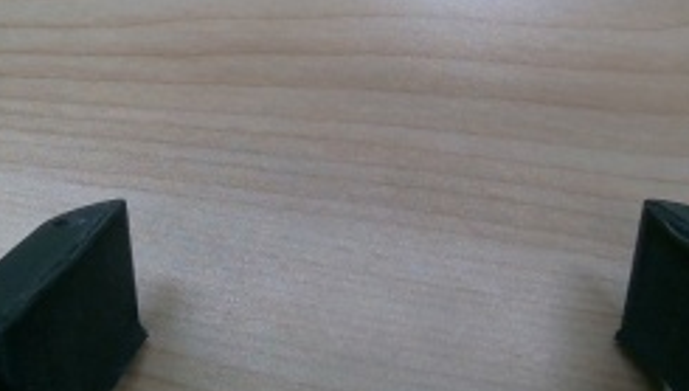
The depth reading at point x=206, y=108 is 12.3 cm.
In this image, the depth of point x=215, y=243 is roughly 10.9 cm.
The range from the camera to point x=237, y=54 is 13.0 cm.
